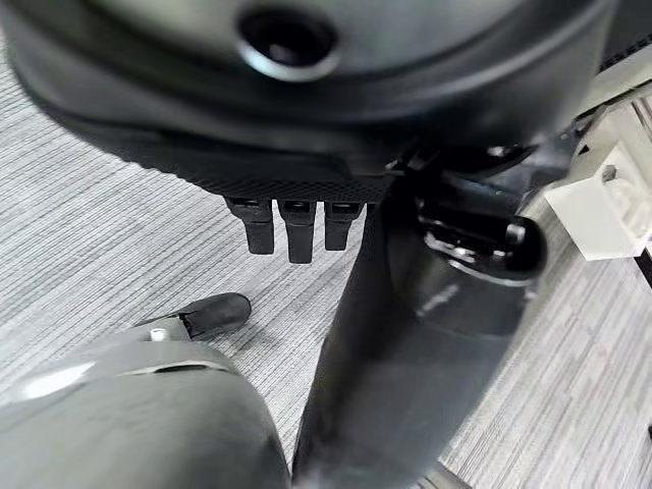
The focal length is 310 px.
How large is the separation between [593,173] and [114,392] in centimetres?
102.9

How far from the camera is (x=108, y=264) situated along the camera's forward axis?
0.54 metres

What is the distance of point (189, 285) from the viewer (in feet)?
1.91

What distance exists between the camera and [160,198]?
1.906ft

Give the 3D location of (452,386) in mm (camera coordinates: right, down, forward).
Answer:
(25, 29, 69)

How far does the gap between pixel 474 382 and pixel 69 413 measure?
15.4 cm

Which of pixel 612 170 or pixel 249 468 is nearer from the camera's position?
pixel 249 468

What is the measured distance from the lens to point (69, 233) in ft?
1.74

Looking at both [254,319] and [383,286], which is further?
[254,319]

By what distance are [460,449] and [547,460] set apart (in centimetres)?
28.6

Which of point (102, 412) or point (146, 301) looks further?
point (146, 301)

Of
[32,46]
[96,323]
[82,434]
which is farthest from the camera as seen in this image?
[96,323]

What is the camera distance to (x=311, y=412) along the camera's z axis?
0.09m

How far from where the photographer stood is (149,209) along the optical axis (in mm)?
572

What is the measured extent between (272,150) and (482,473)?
2.949 ft

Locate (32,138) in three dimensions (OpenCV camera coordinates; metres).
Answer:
(-0.545, -0.208, 0.537)

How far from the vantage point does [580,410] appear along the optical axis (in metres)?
0.85

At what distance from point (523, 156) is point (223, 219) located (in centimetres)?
61.4

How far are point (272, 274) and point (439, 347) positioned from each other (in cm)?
58.9

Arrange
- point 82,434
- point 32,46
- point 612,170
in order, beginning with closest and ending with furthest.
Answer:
point 32,46 < point 82,434 < point 612,170

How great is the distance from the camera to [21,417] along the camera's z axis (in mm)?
131

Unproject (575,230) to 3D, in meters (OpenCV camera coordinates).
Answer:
(0.674, -0.073, 0.888)

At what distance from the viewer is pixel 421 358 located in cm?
6.6
